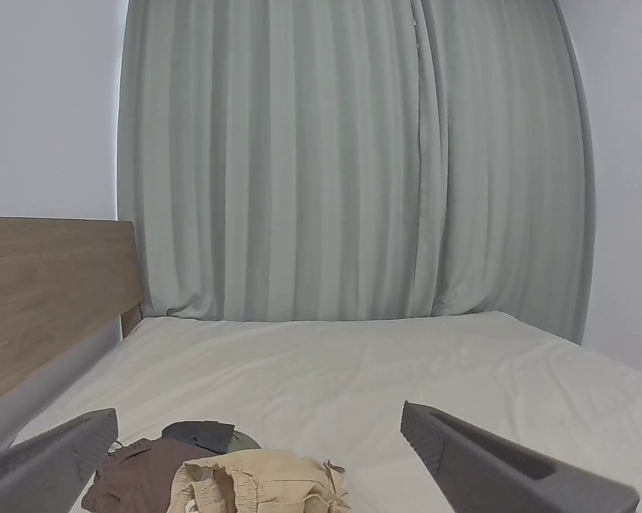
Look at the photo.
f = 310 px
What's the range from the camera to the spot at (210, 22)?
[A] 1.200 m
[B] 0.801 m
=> A
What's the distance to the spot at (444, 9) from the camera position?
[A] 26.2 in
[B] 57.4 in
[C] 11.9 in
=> B
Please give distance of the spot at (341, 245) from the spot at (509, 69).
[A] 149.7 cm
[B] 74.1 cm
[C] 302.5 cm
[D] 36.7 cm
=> A
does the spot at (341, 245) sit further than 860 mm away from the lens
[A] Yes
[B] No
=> A
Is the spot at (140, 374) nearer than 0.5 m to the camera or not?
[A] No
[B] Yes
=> A
